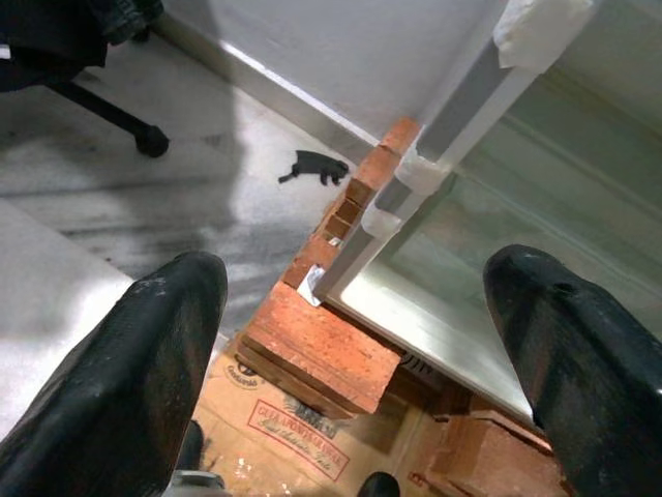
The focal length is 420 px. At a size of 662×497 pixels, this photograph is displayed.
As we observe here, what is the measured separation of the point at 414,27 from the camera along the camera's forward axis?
666mm

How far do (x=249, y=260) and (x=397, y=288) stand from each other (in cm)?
34.1

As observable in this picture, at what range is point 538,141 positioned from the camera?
0.462 metres

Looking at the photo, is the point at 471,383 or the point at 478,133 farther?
the point at 471,383

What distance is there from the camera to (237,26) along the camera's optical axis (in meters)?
0.825

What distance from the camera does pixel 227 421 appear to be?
2.209 ft

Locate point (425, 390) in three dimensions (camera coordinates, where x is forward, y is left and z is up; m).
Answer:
(0.775, -0.169, -0.259)

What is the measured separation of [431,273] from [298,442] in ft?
1.196

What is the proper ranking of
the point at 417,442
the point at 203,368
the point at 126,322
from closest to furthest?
the point at 126,322
the point at 203,368
the point at 417,442

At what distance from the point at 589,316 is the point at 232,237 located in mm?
783

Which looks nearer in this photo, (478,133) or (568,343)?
(568,343)

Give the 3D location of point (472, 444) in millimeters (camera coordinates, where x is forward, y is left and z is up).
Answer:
(587, -194, -272)

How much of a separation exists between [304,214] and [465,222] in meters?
0.464

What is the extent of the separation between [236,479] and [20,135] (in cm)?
75.4

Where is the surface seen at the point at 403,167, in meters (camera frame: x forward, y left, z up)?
(0.309, -0.051, 0.061)

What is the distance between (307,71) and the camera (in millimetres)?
832

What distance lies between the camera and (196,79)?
920 mm

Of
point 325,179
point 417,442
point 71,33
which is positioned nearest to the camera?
point 71,33

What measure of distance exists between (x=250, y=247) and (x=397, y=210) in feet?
1.676

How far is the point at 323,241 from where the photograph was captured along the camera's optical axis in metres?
0.641

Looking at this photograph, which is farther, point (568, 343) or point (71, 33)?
point (71, 33)

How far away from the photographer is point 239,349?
637 millimetres

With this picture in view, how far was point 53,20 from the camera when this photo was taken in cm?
41.6
